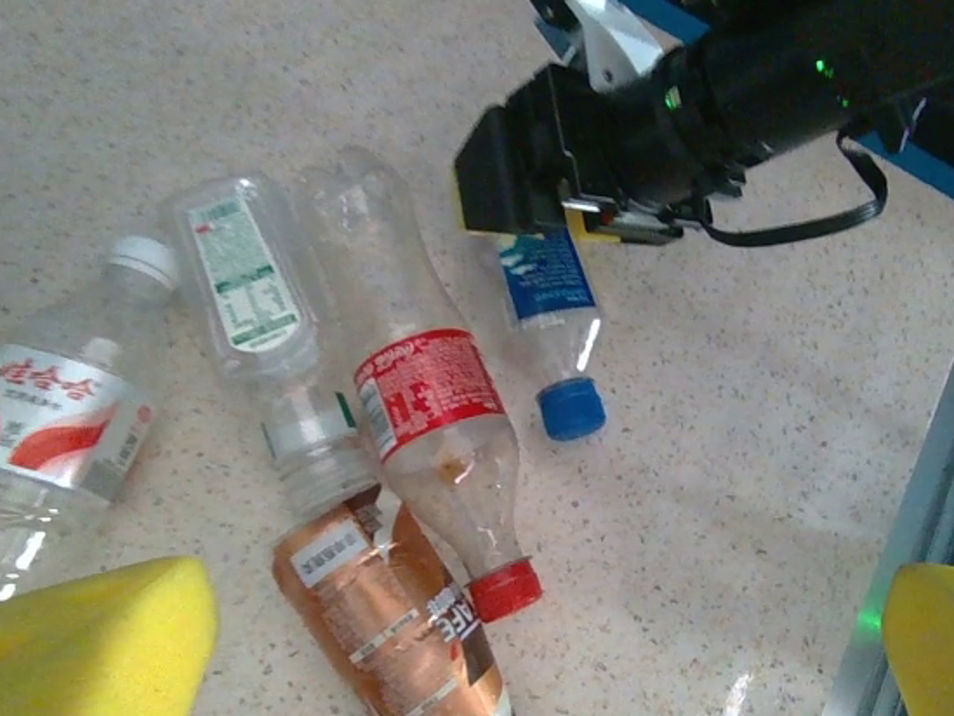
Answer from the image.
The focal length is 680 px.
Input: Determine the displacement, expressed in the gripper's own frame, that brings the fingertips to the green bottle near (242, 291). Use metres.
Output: left by 0.138, down by 0.041, forward by 0.212
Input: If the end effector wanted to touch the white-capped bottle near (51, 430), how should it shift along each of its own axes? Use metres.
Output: left by 0.198, down by 0.077, forward by 0.153
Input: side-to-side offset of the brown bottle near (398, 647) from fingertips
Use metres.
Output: left by 0.056
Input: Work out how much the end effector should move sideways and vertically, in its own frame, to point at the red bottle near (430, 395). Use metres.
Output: left by 0.051, down by 0.079
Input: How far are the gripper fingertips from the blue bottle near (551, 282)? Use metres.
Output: 0.251
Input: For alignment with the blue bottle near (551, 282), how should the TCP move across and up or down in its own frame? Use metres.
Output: right by 0.001, down by 0.050
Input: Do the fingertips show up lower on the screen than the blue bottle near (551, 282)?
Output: yes
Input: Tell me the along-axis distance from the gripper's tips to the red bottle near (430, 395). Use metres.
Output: 0.186
